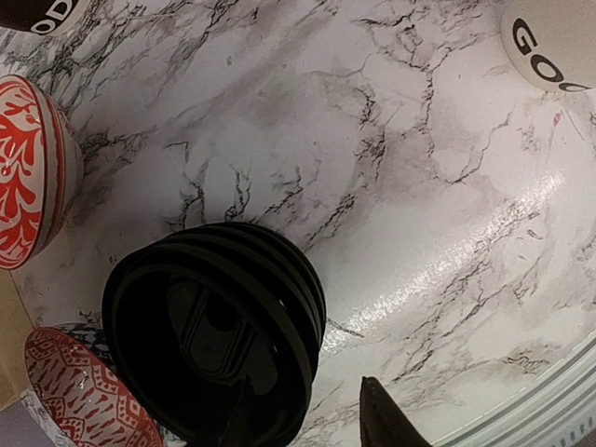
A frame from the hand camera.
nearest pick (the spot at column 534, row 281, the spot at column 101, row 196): The spot at column 534, row 281.
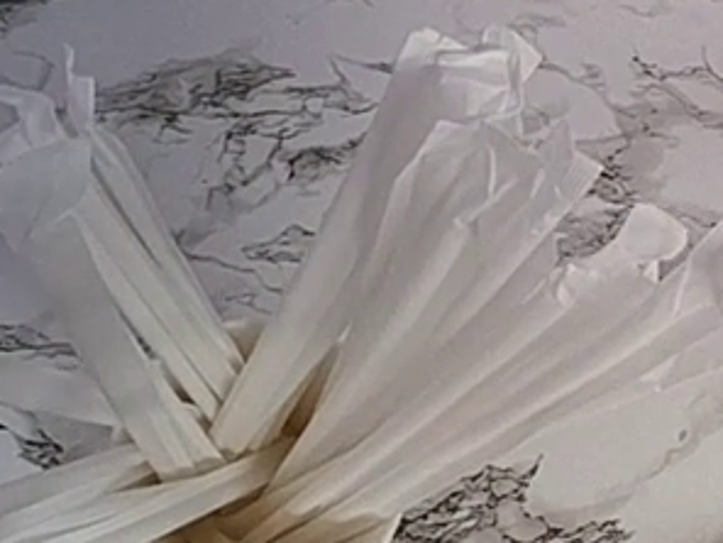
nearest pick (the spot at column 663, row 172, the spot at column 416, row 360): The spot at column 416, row 360.
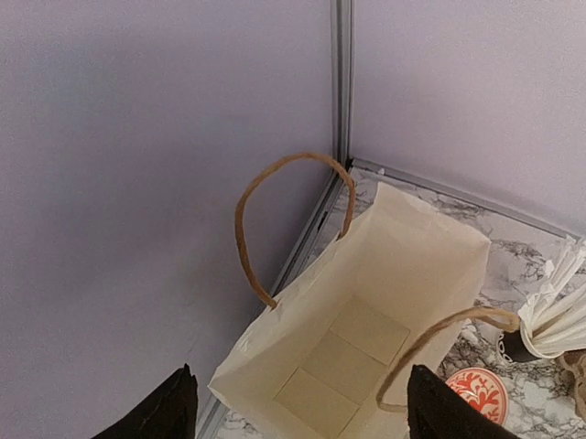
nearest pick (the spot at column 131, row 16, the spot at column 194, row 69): The spot at column 131, row 16.
